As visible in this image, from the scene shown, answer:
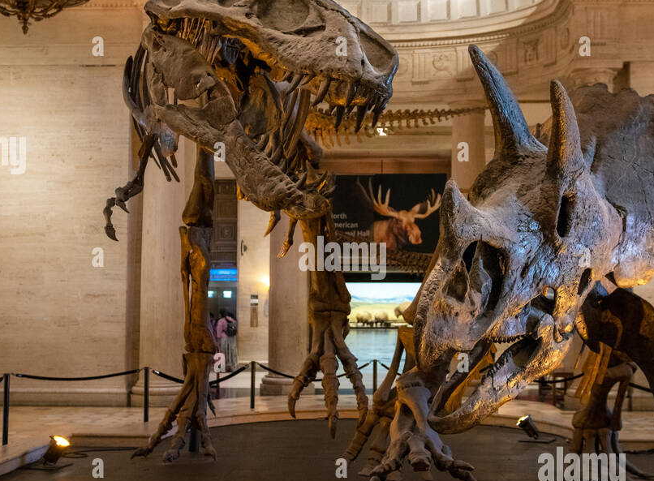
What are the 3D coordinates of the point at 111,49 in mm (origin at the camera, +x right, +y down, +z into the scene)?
(-3240, -2857, 11908)

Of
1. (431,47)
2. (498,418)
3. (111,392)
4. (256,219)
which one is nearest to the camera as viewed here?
(498,418)

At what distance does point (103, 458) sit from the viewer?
22.2 feet

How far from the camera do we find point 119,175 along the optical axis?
11.7 m

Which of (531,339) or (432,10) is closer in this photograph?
(531,339)

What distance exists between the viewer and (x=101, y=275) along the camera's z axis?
11.5 metres

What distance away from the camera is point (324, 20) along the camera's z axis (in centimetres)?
426

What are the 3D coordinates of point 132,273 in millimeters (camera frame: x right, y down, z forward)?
(-2923, 507, 11649)

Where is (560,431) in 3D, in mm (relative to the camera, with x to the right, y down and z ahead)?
(2565, 2102, 8288)

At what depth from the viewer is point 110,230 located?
258 inches

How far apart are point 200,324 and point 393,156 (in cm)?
1360

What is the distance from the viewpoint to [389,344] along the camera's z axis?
62.8 ft

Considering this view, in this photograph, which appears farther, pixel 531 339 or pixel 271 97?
pixel 271 97

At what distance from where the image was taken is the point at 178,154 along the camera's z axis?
12.2 meters

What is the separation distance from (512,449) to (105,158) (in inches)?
297

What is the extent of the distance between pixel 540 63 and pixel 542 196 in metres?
10.2

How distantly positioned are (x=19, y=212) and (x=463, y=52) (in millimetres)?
7791

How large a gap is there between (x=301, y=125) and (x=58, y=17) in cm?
814

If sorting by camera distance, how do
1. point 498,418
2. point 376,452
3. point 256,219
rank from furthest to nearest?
1. point 256,219
2. point 498,418
3. point 376,452

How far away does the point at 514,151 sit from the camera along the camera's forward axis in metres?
3.30

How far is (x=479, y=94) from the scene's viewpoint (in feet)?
44.4

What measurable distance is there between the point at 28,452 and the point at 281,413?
11.6ft
